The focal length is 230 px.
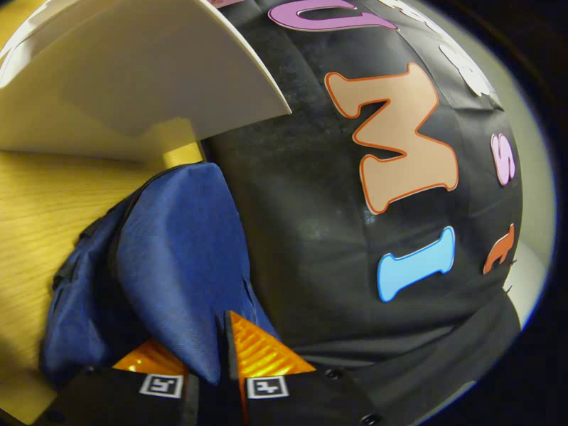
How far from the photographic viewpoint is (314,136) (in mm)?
509

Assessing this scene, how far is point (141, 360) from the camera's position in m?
0.056

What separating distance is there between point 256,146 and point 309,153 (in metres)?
0.127

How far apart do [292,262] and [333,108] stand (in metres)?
0.444

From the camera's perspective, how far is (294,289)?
23.50 inches

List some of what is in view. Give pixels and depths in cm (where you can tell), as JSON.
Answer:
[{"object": "white bookshelf", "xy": [131, 86], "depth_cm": 7.8}, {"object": "blue schoolbag", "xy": [180, 263]}]

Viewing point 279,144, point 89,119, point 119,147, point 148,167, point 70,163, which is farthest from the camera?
point 279,144

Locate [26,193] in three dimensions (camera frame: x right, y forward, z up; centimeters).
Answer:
(-14.8, 6.8, 1.6)

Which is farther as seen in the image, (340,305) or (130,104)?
(340,305)

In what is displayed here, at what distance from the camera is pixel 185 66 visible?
0.081m

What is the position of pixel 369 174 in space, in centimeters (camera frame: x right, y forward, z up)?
(21.3, 52.4, 10.3)

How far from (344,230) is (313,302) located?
0.800 feet

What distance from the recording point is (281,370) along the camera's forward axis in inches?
2.53

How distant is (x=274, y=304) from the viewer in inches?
24.20

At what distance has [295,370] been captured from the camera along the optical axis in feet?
0.213

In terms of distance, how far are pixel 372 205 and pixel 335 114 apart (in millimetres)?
258

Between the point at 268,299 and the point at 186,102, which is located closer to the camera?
the point at 186,102

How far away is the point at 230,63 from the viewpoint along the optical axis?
93mm
